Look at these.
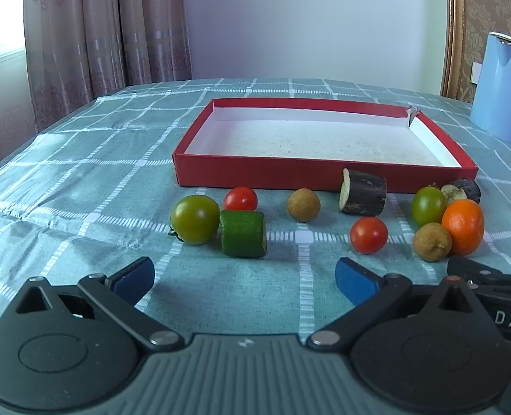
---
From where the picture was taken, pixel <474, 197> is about 19.7 cm away.
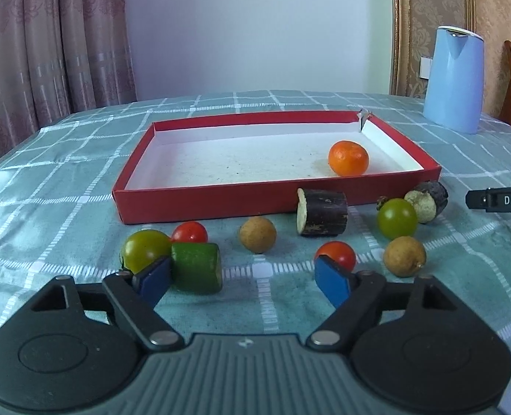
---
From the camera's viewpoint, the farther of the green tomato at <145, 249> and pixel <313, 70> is pixel <313, 70>.
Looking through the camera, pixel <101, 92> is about 105.1 cm away.
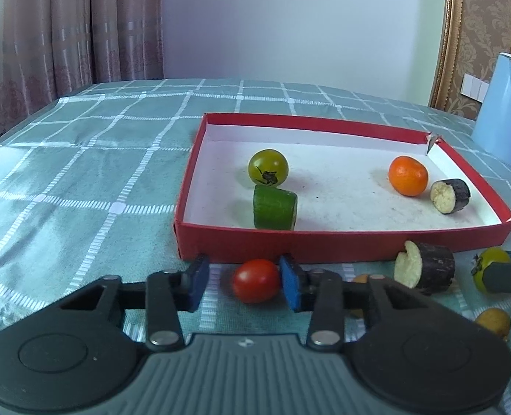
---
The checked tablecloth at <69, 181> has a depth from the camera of 23.1 cm.
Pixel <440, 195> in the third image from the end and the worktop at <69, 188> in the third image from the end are 36.5 cm apart.
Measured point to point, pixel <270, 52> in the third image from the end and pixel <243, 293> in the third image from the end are 122.7 cm apart.
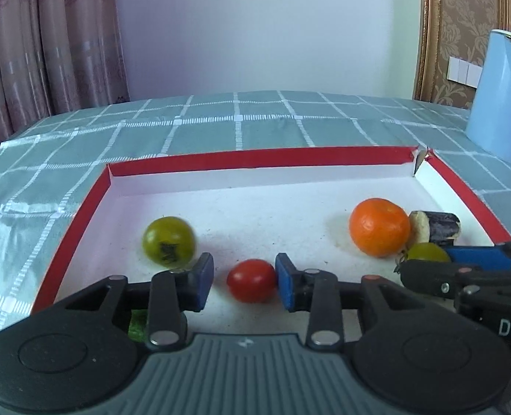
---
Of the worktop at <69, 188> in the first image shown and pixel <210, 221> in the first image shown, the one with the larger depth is the worktop at <69, 188> in the first image shown.
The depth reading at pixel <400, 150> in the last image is 25.4 cm.
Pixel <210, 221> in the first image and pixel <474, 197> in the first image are 23.7 cm apart.
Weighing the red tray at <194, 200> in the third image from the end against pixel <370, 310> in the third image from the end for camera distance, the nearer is pixel <370, 310> in the third image from the end.
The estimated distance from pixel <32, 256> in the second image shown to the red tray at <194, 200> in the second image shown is 15.6 cm.
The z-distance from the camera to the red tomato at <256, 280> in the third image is 13.7 cm.
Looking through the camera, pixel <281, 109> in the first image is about 38.4 cm away.
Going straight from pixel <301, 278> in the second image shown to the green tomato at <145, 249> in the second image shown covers 10.1 cm.
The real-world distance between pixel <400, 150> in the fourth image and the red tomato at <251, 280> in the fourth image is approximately 21.5 cm.
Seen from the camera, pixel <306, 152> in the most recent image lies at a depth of 24.2 cm.
